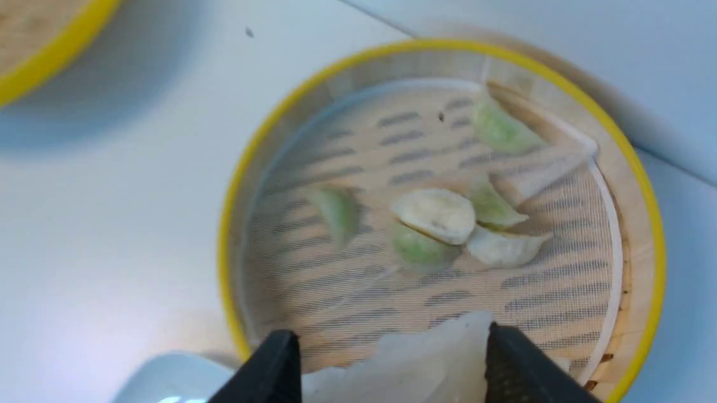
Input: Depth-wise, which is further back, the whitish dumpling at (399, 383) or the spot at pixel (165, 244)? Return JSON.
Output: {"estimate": "spot at pixel (165, 244)"}
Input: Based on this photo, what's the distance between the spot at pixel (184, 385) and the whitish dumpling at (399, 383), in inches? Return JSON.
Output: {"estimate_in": 12.3}
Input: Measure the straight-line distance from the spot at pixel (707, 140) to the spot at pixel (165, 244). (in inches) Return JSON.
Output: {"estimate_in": 14.3}
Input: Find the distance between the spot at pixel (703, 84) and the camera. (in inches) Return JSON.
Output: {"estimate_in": 11.9}
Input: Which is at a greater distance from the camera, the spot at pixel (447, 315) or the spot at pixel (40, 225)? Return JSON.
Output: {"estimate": "spot at pixel (40, 225)"}
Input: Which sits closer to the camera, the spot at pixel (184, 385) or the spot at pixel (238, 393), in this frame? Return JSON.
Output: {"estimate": "spot at pixel (238, 393)"}
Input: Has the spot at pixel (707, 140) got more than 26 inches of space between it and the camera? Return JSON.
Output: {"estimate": false}
